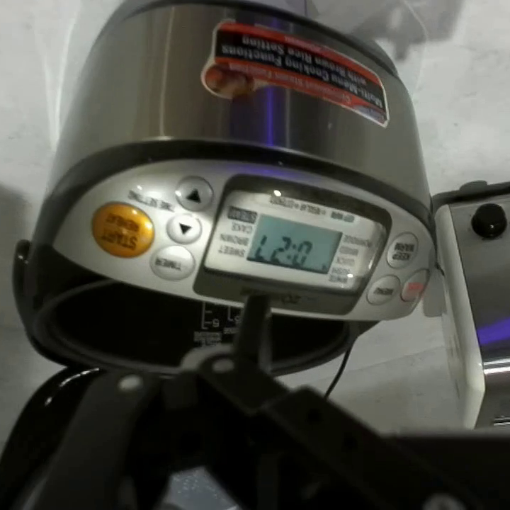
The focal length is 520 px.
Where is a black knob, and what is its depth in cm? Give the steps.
Location: (487, 222)
Opposite edges: (474, 213), (505, 228)
Size in the image = sqrt((505 - 474)**2 + (228 - 213)**2) = 34 px
Real size ~ 2.9 cm
Depth = focal length * real size / size in the image = 520 * 2.9 / 34 = 44.4 cm
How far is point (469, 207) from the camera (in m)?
0.48
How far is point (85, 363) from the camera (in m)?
0.40
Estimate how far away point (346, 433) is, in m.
0.09
